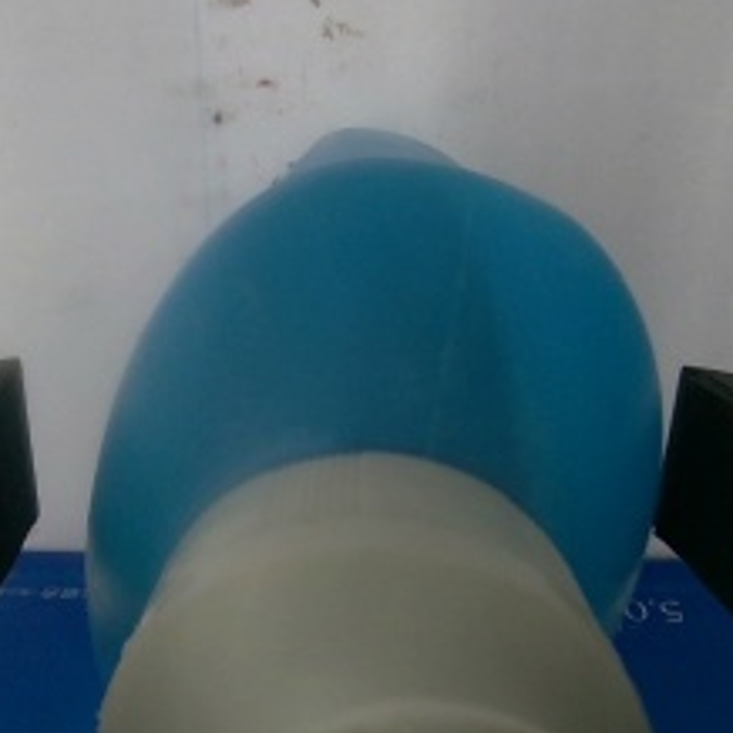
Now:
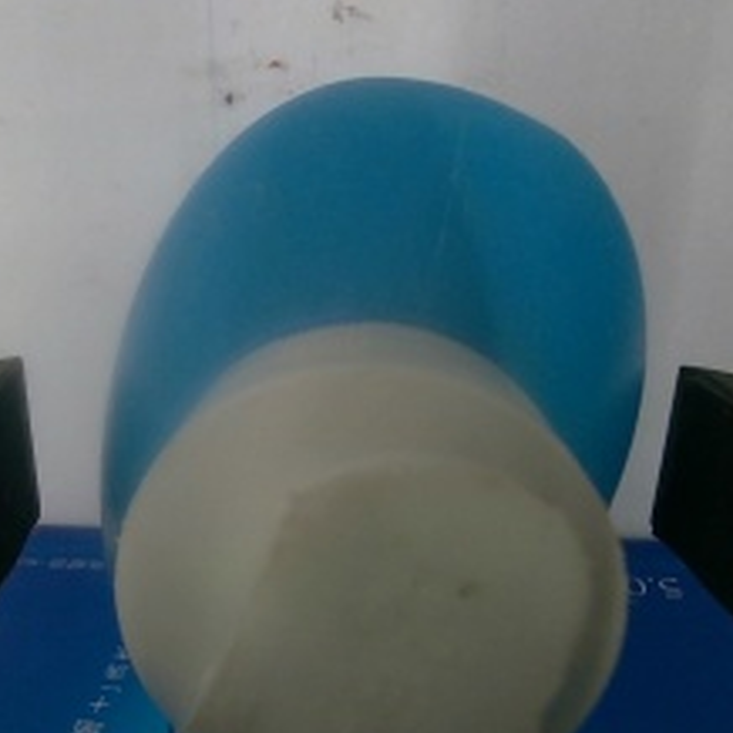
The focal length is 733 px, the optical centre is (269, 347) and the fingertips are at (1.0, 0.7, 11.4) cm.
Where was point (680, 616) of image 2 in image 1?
[684, 638]
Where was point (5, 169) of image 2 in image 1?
out of view
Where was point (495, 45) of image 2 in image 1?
[490, 63]
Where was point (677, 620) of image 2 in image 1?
[681, 642]
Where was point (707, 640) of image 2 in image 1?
[713, 662]
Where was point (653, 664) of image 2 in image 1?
[659, 688]
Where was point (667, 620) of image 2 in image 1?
[671, 644]
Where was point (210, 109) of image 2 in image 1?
[198, 129]
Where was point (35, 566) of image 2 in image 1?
[25, 596]
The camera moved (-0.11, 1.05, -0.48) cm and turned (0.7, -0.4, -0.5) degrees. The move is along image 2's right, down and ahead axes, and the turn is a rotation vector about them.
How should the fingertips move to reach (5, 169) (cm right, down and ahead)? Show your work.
Same point in image 1: out of view, so can't triangulate
Depth ≈ 23.8 cm
Right of the camera = (x - centre x) × depth / focal length = (5 - 269) × 23.8 / 733 = -8.6 cm
Down from the camera = (y - centre y) × depth / focal length = (169 - 347) × 23.8 / 733 = -5.8 cm
From the fingertips = (right, down, depth) - fingertips = (-8.6, -5.8, 23.8) - (1.0, 0.7, 11.4) = (-9.6, -6.5, 12.4) cm
Would closing now pinch that exact spot? no
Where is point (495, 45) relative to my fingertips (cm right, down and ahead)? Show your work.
Same point in image 1: (490, 63)
Lens distortion: small
Without the rotation = (490, 63) rotated by (-0.7, 0.4, 0.5) degrees = (497, 75)
Disparity in y = 75 - 45 = 30 px
Pixels from centre = 75 - 347 = -272 px
Depth = (focal length × move down - pixels from centre × move ahead) / disparity = (733 × 1.05 - (-272) × (-0.48)) / 30 = (769.65 - 130.56) / 30 = 639.09 / 30 = 21.3 cm
Right of the camera = (x - centre x) × depth / focal length = (495 - 269) × 21.3 / 733 = 6.6 cm
Down from the camera = (y - centre y) × depth / focal length = (45 - 347) × 21.3 / 733 = -8.8 cm
From the fingertips = (right, down, depth) - fingertips = (6.6, -8.8, 21.3) - (1.0, 0.7, 11.4) = (5.6, -9.5, 9.9) cm
Would closing now pinch that exact spot? no
